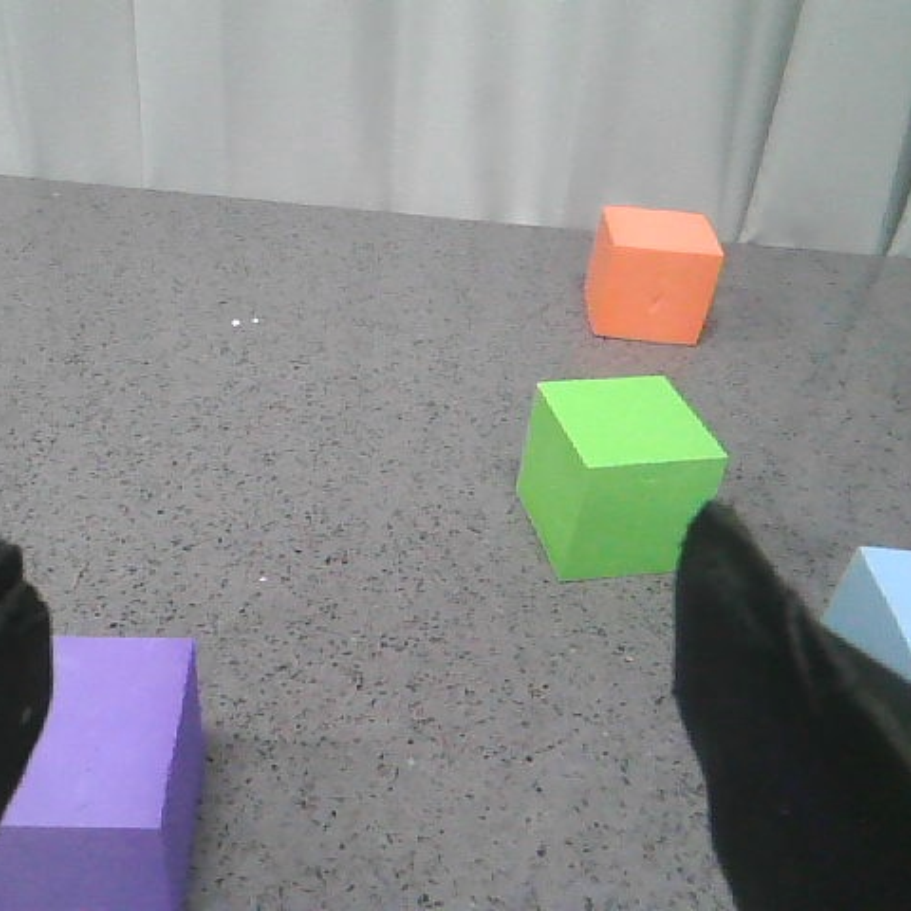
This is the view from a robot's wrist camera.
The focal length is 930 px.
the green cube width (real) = 3.6 inches
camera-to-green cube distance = 14.1 inches
